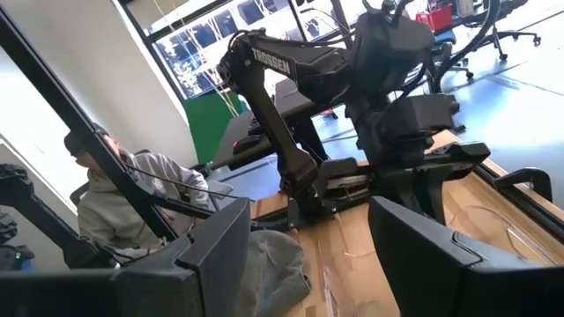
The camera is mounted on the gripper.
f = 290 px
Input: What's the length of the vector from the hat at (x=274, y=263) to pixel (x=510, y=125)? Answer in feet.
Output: approximately 7.7 ft
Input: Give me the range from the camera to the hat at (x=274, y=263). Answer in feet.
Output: approximately 1.9 ft
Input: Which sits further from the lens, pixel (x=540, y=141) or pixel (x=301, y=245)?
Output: pixel (x=540, y=141)
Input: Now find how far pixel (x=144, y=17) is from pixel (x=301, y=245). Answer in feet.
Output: approximately 11.0 ft
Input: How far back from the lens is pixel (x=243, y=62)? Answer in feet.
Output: approximately 1.7 ft
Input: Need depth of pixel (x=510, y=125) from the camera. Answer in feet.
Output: approximately 6.9 ft
